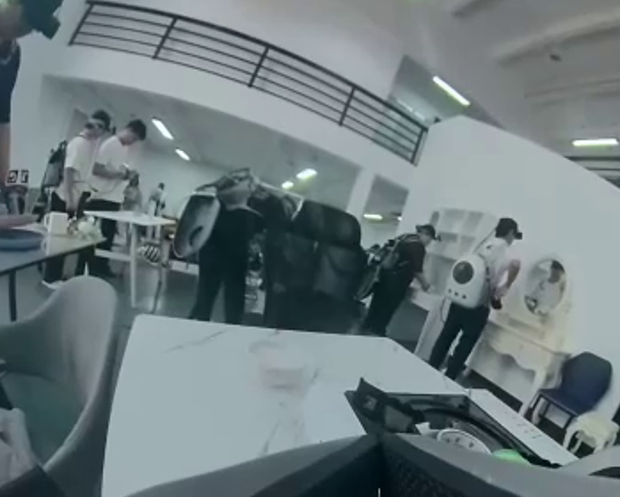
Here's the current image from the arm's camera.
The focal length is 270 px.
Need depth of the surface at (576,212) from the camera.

The range from the camera to the surface at (576,212) is 71.1 inches.

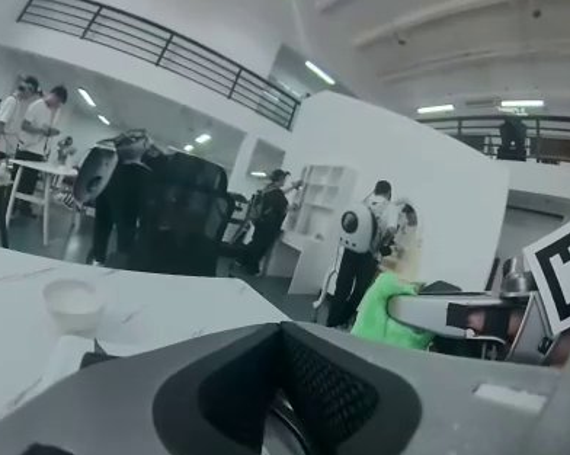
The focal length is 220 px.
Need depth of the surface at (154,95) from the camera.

The range from the camera to the surface at (154,95) is 122.3 inches.

